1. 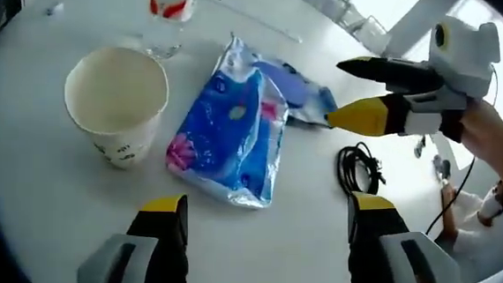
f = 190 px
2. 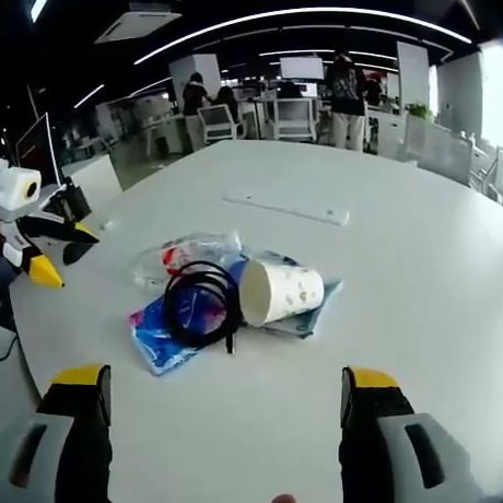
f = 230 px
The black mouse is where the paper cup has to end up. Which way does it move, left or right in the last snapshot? left
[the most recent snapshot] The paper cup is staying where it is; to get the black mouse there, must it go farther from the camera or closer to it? closer
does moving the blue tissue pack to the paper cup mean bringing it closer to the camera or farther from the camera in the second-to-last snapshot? closer
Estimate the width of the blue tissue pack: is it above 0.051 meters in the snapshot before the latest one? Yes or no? Yes.
